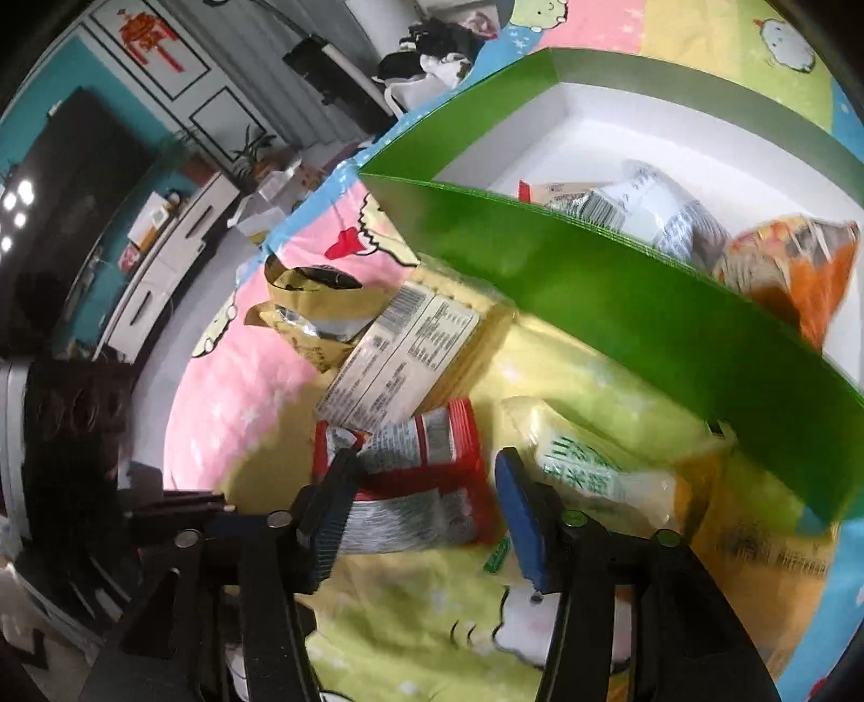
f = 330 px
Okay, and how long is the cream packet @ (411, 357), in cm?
8.5 cm

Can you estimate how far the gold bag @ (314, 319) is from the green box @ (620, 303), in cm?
13.0 cm

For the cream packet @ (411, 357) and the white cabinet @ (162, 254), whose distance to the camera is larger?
The white cabinet

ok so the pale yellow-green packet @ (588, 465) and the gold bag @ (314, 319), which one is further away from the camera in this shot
The gold bag

